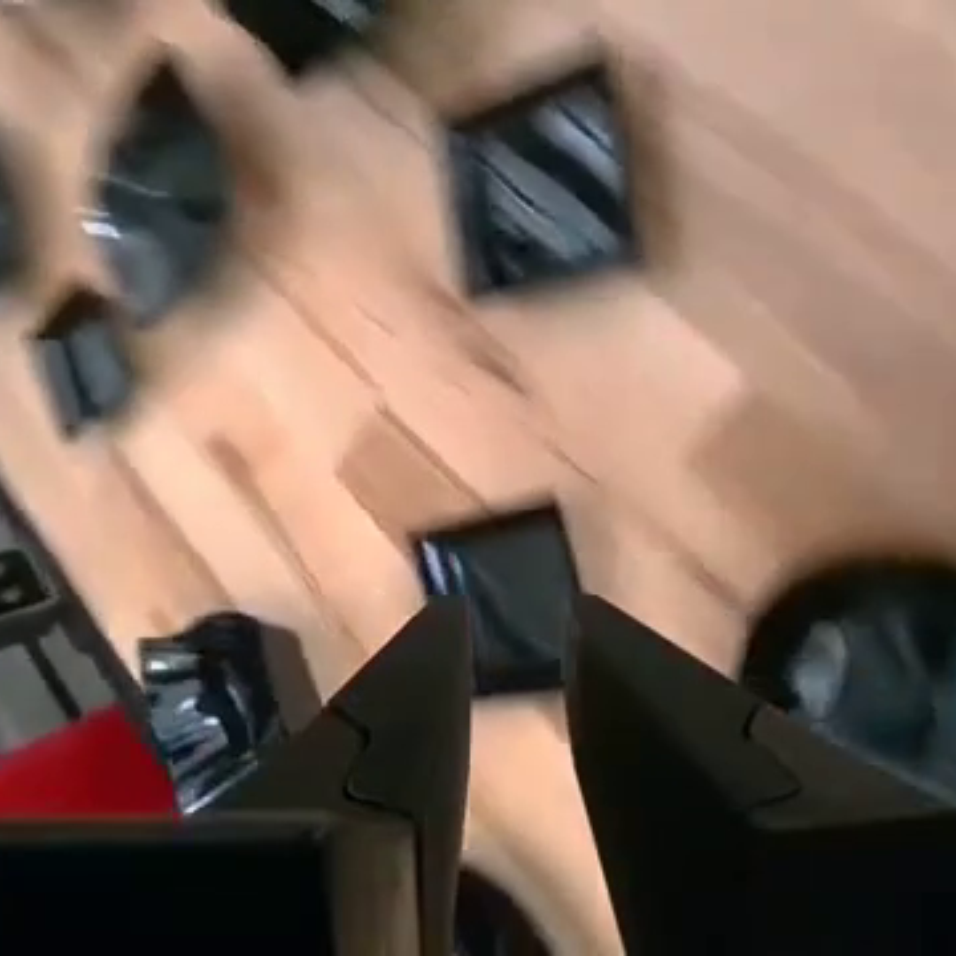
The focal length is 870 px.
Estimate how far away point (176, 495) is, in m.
0.40
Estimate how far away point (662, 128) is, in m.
0.24
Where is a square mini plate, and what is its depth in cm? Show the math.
Pixel: (495, 561)
Opposite edges: (484, 518), (525, 691)
Apparent span = sqrt((525 - 484)**2 + (691 - 518)**2) = 178 px
True span ~ 5.9 cm
Distance = focal length * true span / apparent span = 870 * 5.9 / 178 = 28.8 cm
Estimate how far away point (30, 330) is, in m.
0.45
